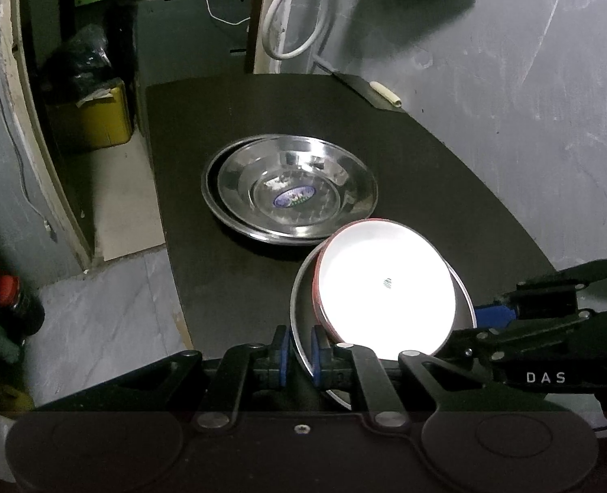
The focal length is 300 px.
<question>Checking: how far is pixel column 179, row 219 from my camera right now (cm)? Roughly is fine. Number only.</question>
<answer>27</answer>
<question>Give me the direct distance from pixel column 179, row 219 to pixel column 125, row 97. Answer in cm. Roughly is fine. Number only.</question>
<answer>152</answer>
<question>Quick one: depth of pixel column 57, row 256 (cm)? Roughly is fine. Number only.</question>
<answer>84</answer>
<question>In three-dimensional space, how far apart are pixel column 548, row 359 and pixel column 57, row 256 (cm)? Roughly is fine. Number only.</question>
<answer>126</answer>
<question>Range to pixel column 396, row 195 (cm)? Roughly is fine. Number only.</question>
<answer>36</answer>
